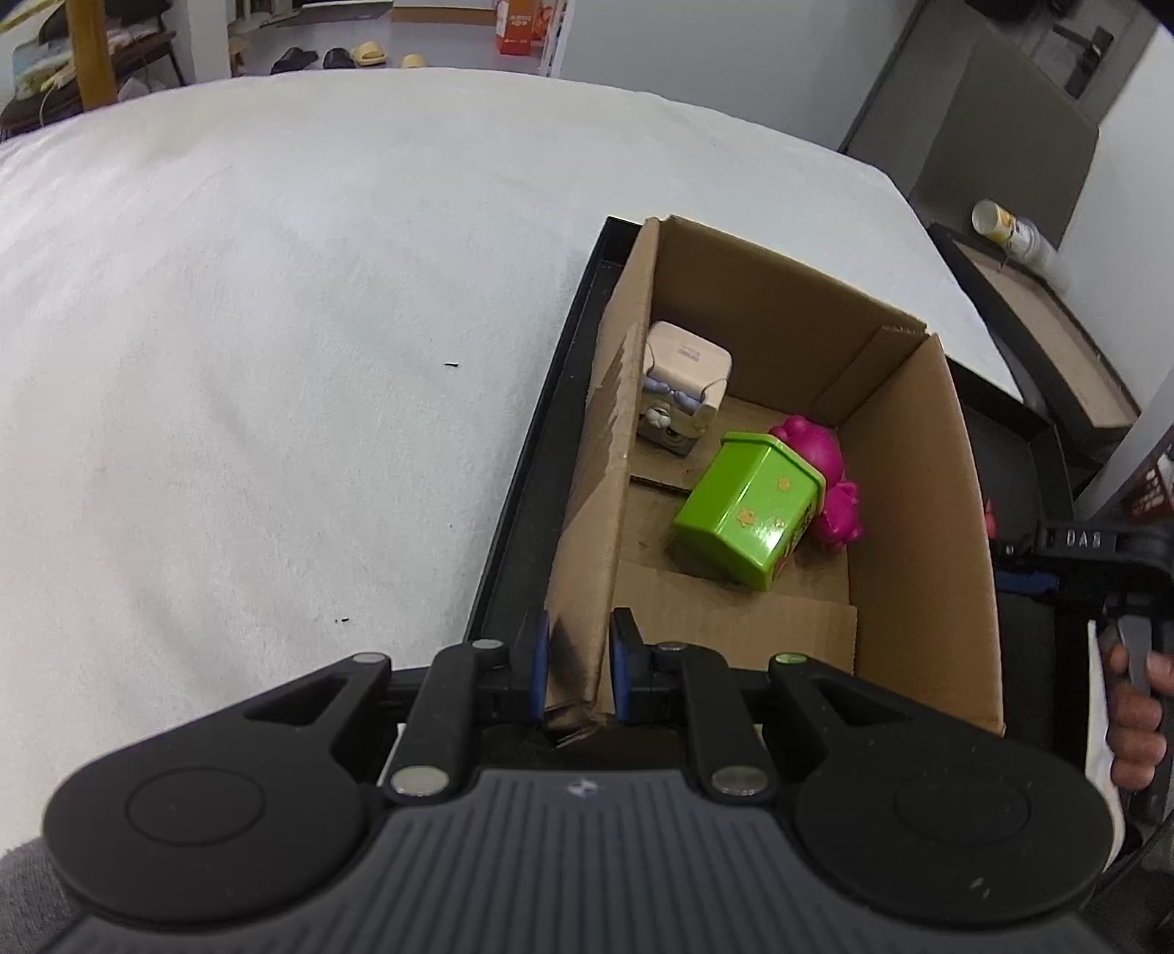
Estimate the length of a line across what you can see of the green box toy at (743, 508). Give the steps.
Physical size ~ 4.7 cm
Edge pixels: (698, 481), (798, 541)
Size in pixels = sqrt((798 - 698)**2 + (541 - 481)**2) = 117 px
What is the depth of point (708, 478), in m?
0.217
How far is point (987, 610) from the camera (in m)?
0.153
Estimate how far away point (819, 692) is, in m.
0.080
